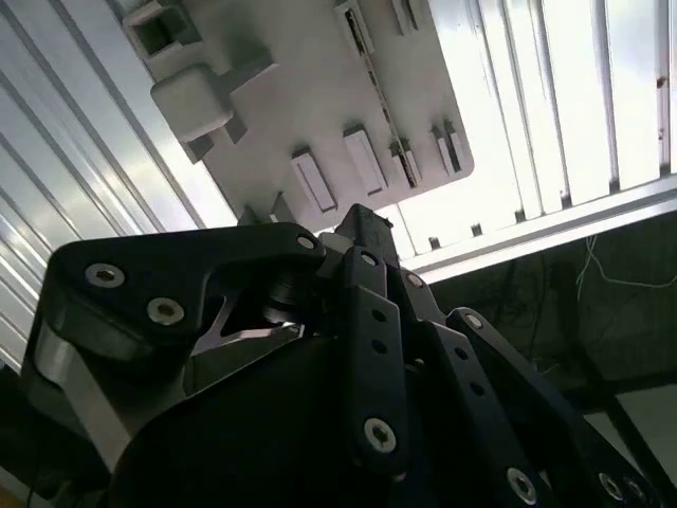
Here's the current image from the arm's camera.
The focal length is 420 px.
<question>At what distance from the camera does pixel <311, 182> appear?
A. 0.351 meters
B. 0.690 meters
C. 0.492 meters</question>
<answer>A</answer>
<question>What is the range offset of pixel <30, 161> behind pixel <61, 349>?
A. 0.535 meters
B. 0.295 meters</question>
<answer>B</answer>
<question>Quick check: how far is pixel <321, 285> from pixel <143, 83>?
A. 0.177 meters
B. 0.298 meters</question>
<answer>B</answer>
